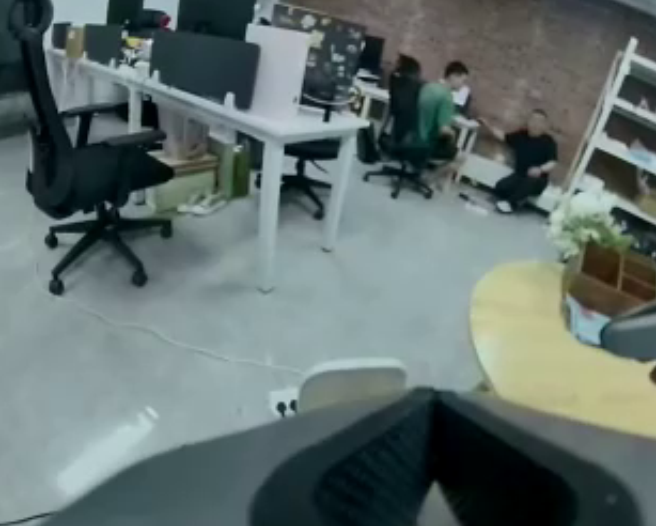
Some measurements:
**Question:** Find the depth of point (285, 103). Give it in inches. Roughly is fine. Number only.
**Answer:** 44

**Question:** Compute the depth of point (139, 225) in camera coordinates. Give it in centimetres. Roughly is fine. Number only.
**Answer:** 164

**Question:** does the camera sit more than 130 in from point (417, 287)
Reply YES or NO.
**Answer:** NO

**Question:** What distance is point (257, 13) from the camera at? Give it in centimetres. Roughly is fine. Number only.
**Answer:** 109

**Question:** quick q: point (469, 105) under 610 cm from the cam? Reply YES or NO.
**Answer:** YES

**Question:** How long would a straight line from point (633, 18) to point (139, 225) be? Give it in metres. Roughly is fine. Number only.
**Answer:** 4.52

